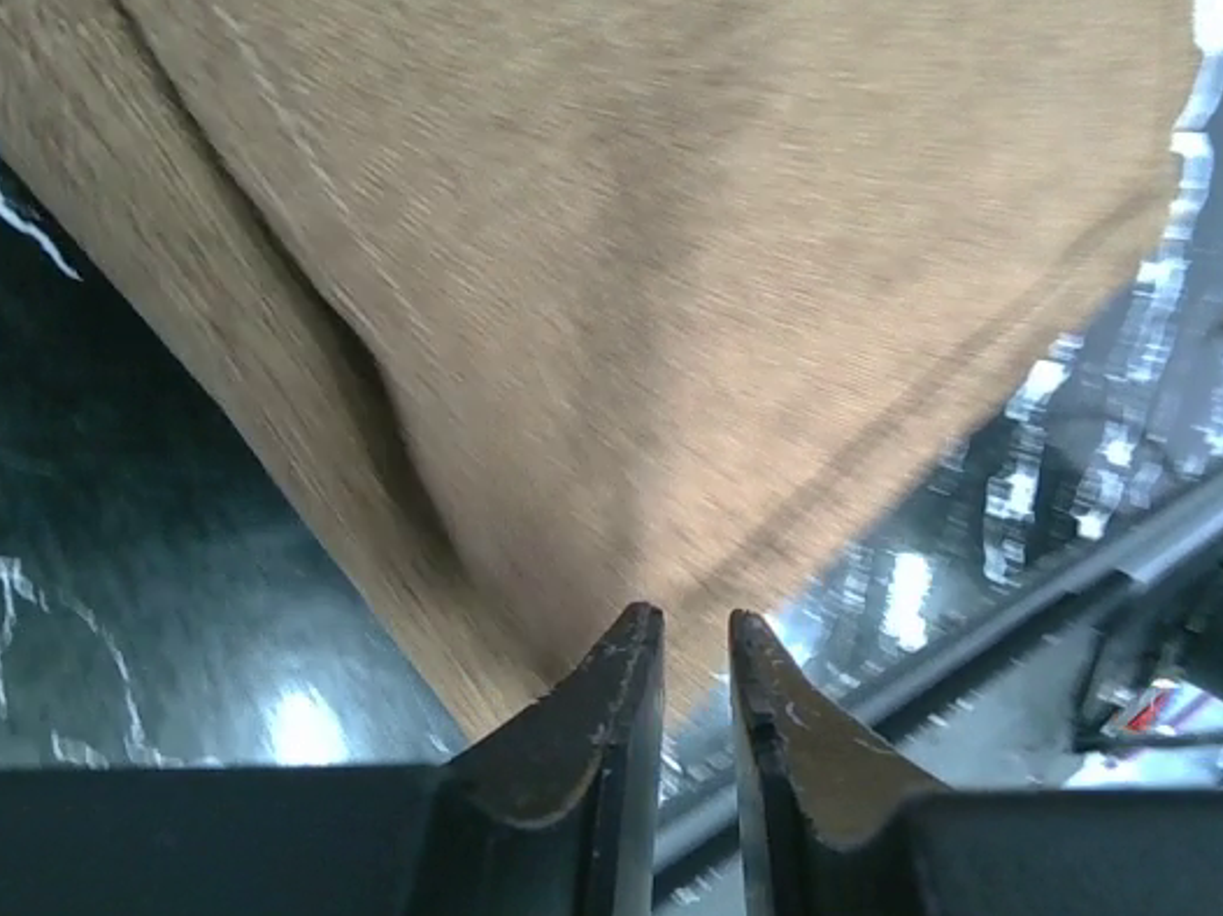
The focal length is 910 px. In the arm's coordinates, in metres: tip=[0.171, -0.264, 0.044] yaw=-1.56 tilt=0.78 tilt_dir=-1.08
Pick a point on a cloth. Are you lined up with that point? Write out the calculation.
Cloth: at (594, 270)
Going straight down, the gripper lands at: (597, 553)
Gap right in the image ≈ 0.002 m
Gap up in the image ≈ 0.053 m
Image right, in the arm's axes = (cos(yaw), sin(yaw)) = (cos(-1.56), sin(-1.56)) = (0.011, -1.000)
Image up, in the arm's axes = (-sin(yaw), cos(yaw)) = (1.000, 0.011)
Move = gap right * image right + gap up * image up = 0.002 * (0.011, -1.000) + 0.053 * (1.000, 0.011) = (0.053, -0.001) m
Target = tip + move = (0.171, -0.264) + (0.053, -0.001) = (0.224, -0.265) m
Distance to move = sqrt(0.053^2 + (-0.001)^2) = 0.053 m
Lined up (within 0.02 m)? 0.053 >= 0.02, so no
